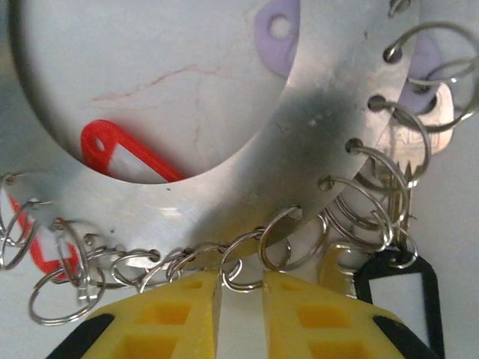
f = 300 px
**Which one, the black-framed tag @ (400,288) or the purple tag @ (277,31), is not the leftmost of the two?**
the black-framed tag

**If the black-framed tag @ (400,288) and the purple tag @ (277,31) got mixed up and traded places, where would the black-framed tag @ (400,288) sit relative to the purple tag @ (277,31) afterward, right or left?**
left

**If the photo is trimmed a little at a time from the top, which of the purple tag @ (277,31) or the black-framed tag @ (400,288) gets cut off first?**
the purple tag

